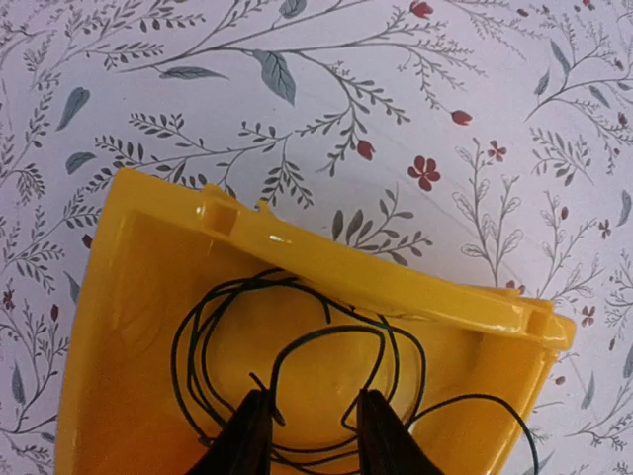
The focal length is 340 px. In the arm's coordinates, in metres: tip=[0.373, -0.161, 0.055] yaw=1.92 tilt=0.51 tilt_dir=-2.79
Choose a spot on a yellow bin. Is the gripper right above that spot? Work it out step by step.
Yellow bin: at (170, 241)
Spot straight below the gripper: (314, 353)
Gap right in the image ≈ -0.044 m
Gap up in the image ≈ 0.049 m
Image right, in the arm's axes = (cos(yaw), sin(yaw)) = (cos(1.92), sin(1.92)) = (-0.342, 0.940)
Image up, in the arm's axes = (-sin(yaw), cos(yaw)) = (-0.940, -0.342)
Move = gap right × image right + gap up × image up = -0.044 × (-0.342, 0.940) + 0.049 × (-0.940, -0.342) = (-0.031, -0.058) m
Goal = tip + move = (0.373, -0.161) + (-0.031, -0.058) = (0.342, -0.219) m
Distance to move = √((-0.031)² + (-0.058)²) = 0.066 m
Lined up (within 0.02 m)? 0.066 ≥ 0.02, so no
